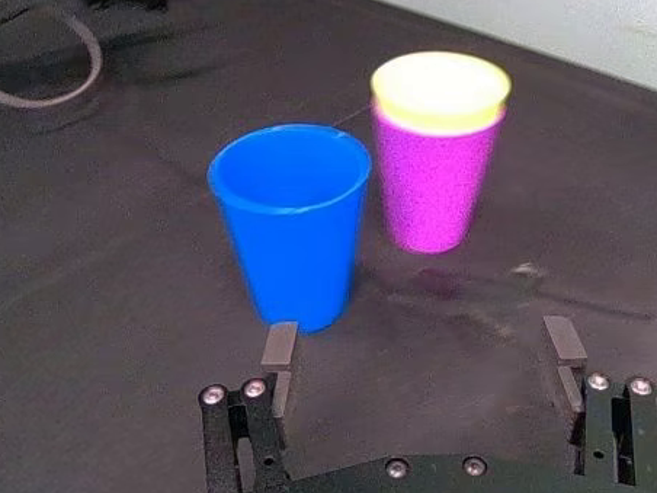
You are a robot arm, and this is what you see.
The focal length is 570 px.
1. Report the depth value at the blue cup at (294,217). (in centimeters)
21.5
2. What distance separates the purple cup at (433,186) from the camera? (in centimeters)
27.4
3. What distance separates the spot at pixel (275,183) from the camera? (in centimeters)
27.5
4. The spot at pixel (361,18) is it farther from camera than the spot at pixel (339,480)?
Yes
5. How far is the spot at pixel (646,157) from where the picture was taken? (in centimeters)
38.1
6. The blue cup at (294,217) and the purple cup at (433,186): distance? (in centimeters)
8.9
7. Could you check if the spot at pixel (303,431) is closer to the camera than 10 centimetres?
No
